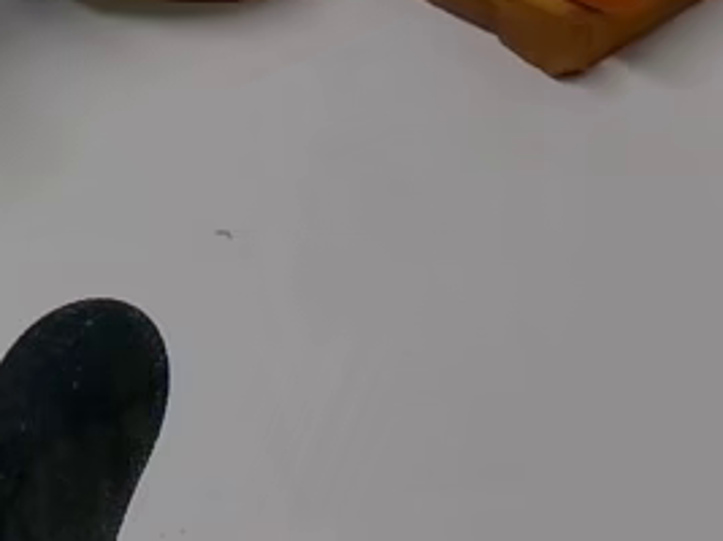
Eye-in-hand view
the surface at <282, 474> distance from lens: 24 cm
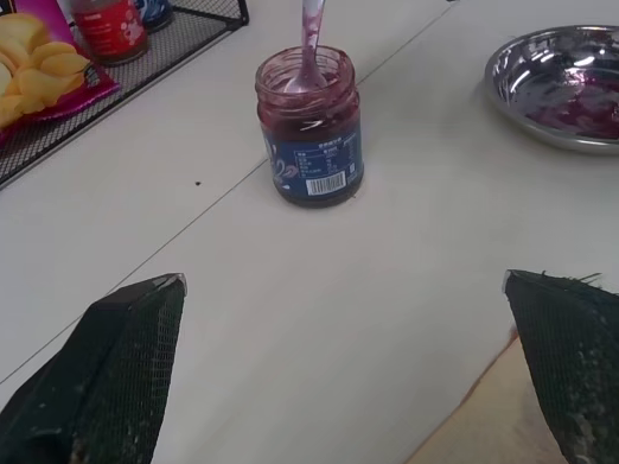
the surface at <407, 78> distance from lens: 38 cm
